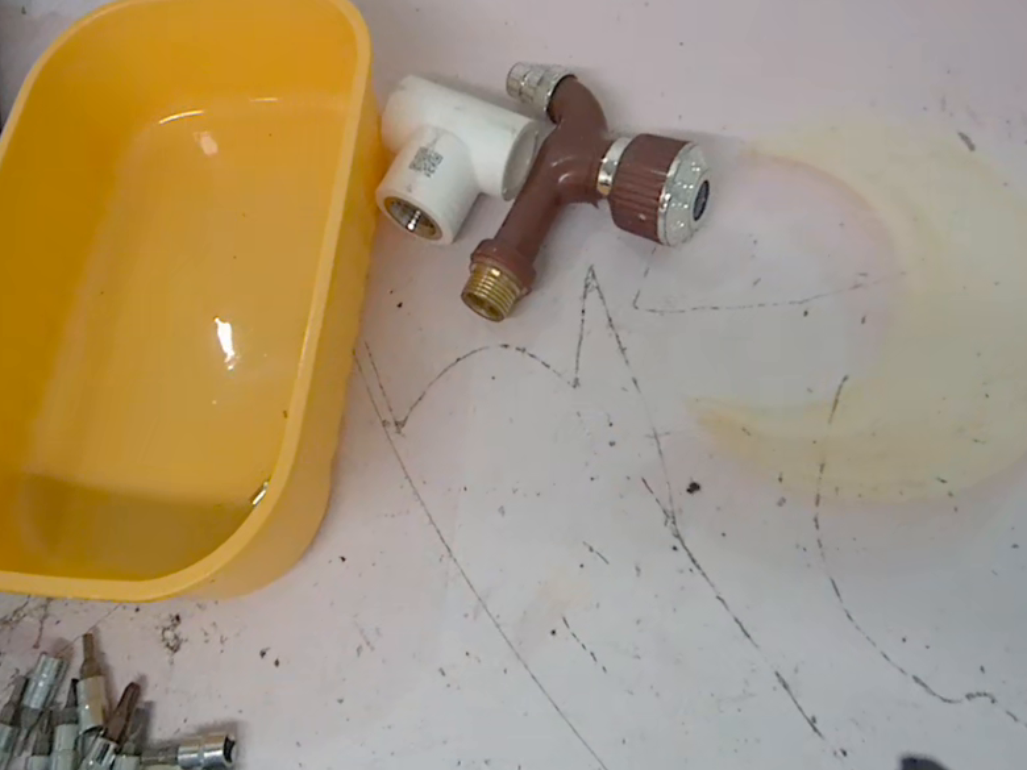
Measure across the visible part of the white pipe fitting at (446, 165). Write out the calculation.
Physical size ≈ 5.8 cm
Edges: (420, 236), (473, 97)
Apparent size = sqrt((473 - 420)^2 + (236 - 97)^2) = 149 px
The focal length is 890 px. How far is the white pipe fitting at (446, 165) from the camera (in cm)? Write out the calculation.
Distance = focal length * physical size / apparent size = 890 * 5.8 / 149 = 34.6 cm
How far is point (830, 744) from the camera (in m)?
0.28
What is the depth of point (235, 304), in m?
0.39
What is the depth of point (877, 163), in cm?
35.6
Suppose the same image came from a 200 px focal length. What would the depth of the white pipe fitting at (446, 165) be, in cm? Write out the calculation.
Distance = focal length * physical size / apparent size = 200 * 5.8 / 149 = 7.8 cm
